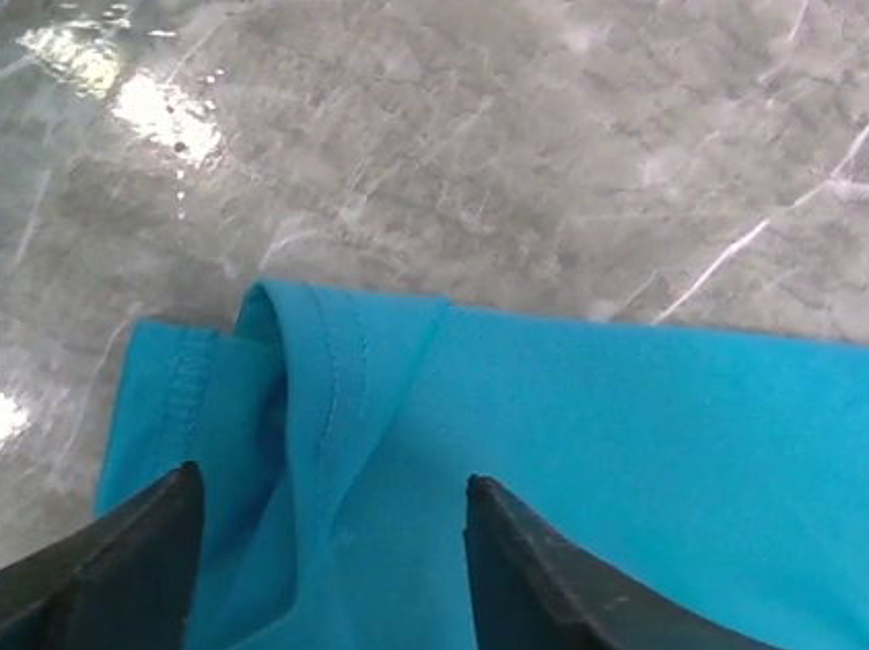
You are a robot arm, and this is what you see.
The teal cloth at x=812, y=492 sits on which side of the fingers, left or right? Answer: Right.
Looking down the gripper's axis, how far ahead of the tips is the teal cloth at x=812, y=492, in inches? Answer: 1.6 inches.
